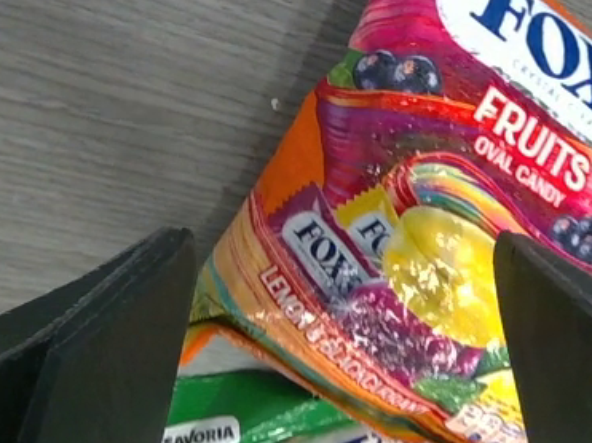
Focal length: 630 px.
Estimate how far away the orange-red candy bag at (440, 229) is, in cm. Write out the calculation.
Actual span ≈ 13.5 cm
Endpoints: (348, 412), (556, 2)
Apparent span = √((556 - 348)² + (412 - 2)²) = 460 px
Distance from the camera = focal length × actual span / apparent span = 630 × 13.5 / 460 = 18.5 cm
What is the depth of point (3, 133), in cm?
15.6
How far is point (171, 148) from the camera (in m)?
0.174
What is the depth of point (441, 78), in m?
0.167
